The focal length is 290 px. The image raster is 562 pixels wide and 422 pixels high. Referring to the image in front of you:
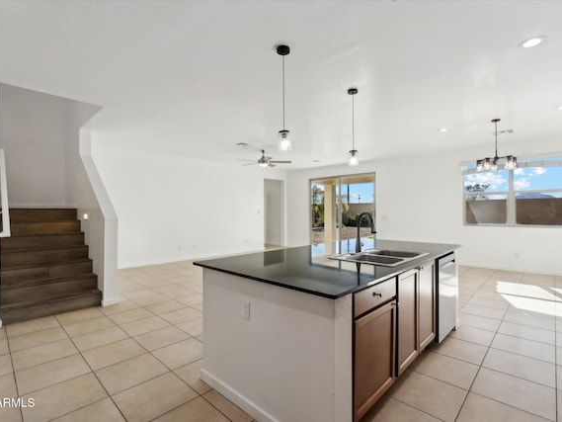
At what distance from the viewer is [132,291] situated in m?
4.49

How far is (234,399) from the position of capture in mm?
1911

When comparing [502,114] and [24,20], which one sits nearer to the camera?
[24,20]

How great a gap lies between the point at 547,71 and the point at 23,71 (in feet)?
16.0

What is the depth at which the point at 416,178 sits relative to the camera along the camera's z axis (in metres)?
7.04

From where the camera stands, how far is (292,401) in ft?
5.23

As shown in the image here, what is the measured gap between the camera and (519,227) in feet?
19.0

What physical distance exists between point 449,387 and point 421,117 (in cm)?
336

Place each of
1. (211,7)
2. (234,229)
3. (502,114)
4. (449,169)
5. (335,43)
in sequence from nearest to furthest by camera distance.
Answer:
(211,7) < (335,43) < (502,114) < (449,169) < (234,229)

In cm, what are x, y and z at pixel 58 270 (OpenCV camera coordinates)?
(-296, 79, 390)

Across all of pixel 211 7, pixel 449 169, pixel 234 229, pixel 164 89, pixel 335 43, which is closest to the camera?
pixel 211 7

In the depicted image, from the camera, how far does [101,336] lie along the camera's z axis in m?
2.92

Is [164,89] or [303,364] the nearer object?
[303,364]

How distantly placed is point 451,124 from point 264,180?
20.1 ft

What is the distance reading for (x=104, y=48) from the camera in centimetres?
235

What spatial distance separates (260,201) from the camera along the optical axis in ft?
29.8

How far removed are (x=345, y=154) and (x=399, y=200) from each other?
1.88 meters

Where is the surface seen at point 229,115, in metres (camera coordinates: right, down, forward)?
(-0.70, -1.30, 3.98)

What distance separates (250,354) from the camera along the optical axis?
182 centimetres

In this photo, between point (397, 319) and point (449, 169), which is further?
point (449, 169)

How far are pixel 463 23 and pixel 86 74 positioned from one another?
319cm

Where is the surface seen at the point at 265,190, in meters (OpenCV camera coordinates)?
(-0.57, -0.74, 10.50)

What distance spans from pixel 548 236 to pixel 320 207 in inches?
209
